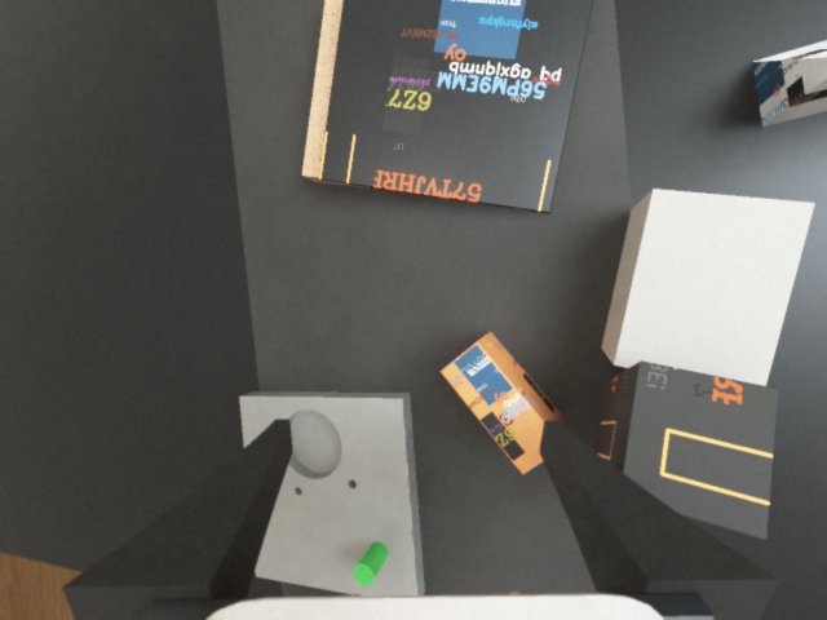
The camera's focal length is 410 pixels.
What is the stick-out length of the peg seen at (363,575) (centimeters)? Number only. 2.1
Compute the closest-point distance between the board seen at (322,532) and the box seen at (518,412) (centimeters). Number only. 4.1
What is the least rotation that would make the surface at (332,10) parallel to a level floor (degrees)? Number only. 0
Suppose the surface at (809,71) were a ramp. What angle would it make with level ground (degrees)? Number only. 90
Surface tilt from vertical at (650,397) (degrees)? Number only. 71
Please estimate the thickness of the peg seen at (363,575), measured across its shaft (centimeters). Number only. 1.3
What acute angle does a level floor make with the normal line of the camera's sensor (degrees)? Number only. 71
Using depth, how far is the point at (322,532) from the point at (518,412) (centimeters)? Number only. 16.4
